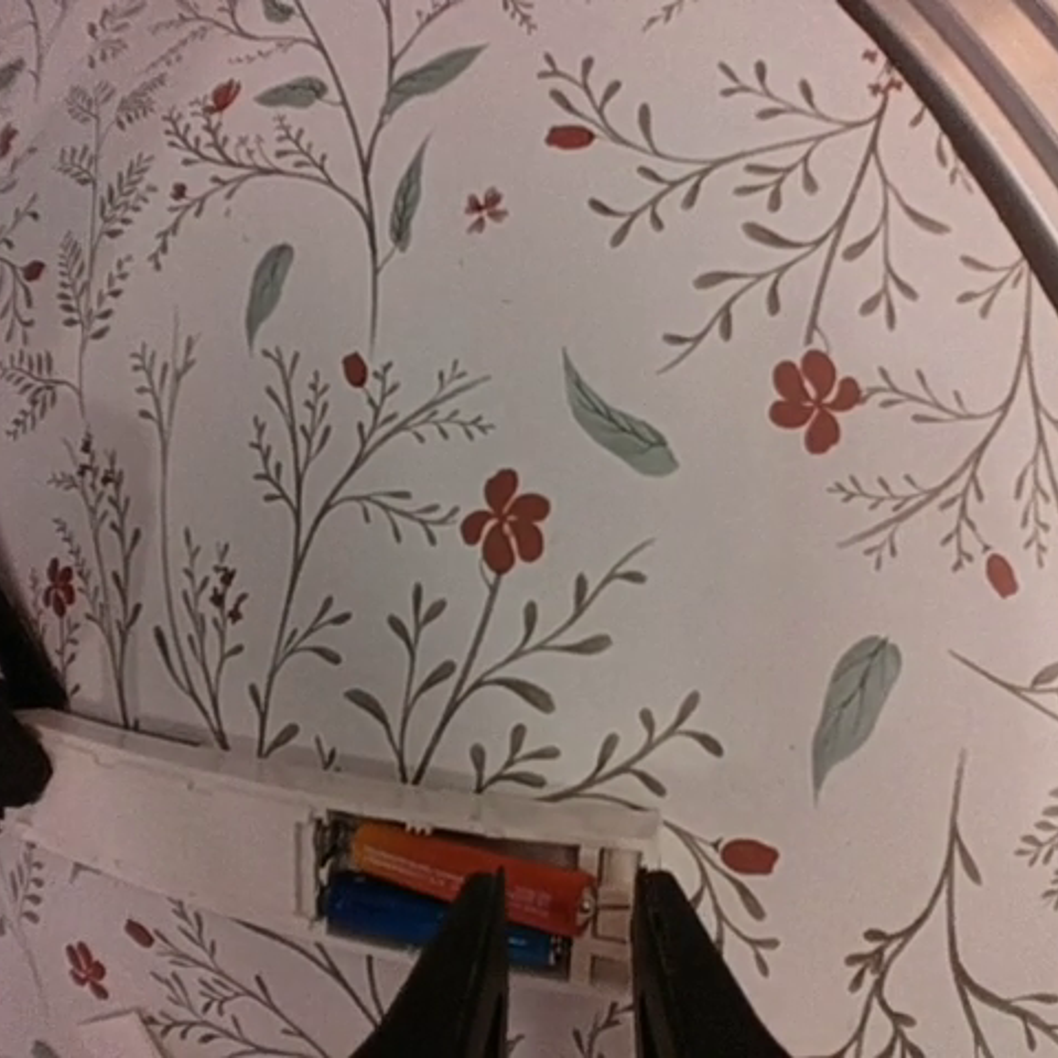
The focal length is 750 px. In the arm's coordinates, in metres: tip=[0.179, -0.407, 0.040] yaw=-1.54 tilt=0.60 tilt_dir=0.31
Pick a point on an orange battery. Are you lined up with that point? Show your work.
Orange battery: at (547, 893)
Where the gripper would land if lowered vertically: (594, 864)
Error right in the picture ≈ -0.006 m
Error up in the picture ≈ -0.004 m
Picture right, in the arm's axes = (cos(yaw), sin(yaw)) = (cos(-1.54), sin(-1.54)) = (0.031, -1.000)
Picture up, in the arm's axes = (-sin(yaw), cos(yaw)) = (1.000, 0.031)
Move = error right × picture right + error up × picture up = -0.006 × (0.031, -1.000) + (-0.004) × (1.000, 0.031) = (-0.004, 0.006) m
Target = tip + move = (0.179, -0.407) + (-0.004, 0.006) = (0.175, -0.401) m
Distance to move = √((-0.004)² + 0.006²) = 0.007 m
Lined up (within 0.02 m)? 0.007 < 0.02, so yes
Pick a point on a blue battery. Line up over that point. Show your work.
Blue battery: at (362, 904)
Where the gripper would land if lowered vertically: (594, 864)
Error right in the picture ≈ -0.039 m
Error up in the picture ≈ -0.012 m
Picture right, in the arm's axes = (cos(yaw), sin(yaw)) = (cos(-1.54), sin(-1.54)) = (0.031, -1.000)
Picture up, in the arm's axes = (-sin(yaw), cos(yaw)) = (1.000, 0.031)
Move = error right × picture right + error up × picture up = -0.039 × (0.031, -1.000) + (-0.012) × (1.000, 0.031) = (-0.013, 0.039) m
Target = tip + move = (0.179, -0.407) + (-0.013, 0.039) = (0.166, -0.368) m
Distance to move = √((-0.013)² + 0.039²) = 0.041 m
Lined up already (within 0.02 m)? 0.041 ≥ 0.02, so no
